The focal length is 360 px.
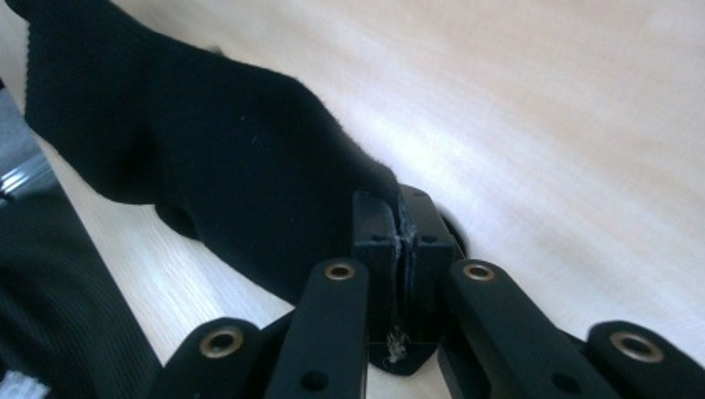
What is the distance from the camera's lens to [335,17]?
0.28 metres

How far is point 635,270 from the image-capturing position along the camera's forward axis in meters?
0.16

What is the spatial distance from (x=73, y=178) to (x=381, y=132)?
20.9cm

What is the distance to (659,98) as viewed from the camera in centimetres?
19.9

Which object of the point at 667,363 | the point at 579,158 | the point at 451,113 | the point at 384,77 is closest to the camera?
the point at 667,363

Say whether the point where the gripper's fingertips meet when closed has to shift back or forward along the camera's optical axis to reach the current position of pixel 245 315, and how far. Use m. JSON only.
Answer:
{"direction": "forward", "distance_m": 0.070}

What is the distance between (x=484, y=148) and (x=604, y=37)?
0.11 m

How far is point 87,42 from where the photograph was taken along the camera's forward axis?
13.7 centimetres

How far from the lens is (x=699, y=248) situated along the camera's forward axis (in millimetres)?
161

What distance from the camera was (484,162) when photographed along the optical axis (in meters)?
0.20

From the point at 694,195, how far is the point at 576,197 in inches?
2.04

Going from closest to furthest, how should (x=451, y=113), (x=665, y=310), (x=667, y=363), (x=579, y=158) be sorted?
(x=667, y=363) → (x=665, y=310) → (x=579, y=158) → (x=451, y=113)

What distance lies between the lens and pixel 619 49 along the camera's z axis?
0.717 ft

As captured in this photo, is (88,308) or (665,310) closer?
(665,310)

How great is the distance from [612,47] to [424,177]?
5.75 inches

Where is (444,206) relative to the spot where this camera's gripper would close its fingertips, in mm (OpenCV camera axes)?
(40, -2, 78)

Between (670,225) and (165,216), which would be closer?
(670,225)

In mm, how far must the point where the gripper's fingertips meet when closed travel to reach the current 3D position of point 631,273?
129

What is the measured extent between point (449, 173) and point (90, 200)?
0.23m

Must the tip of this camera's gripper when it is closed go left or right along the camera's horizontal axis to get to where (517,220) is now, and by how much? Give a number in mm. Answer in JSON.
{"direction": "right", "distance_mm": 74}

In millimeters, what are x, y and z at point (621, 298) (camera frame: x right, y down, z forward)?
(118, 44, 157)

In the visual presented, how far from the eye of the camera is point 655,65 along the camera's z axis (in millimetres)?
209

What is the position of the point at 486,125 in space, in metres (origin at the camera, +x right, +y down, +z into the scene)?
(0.078, -0.043, 0.209)

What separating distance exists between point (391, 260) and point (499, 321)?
2.6cm

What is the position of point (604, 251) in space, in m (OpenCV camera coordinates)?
(0.118, 0.025, 0.167)

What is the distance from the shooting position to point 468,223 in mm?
184
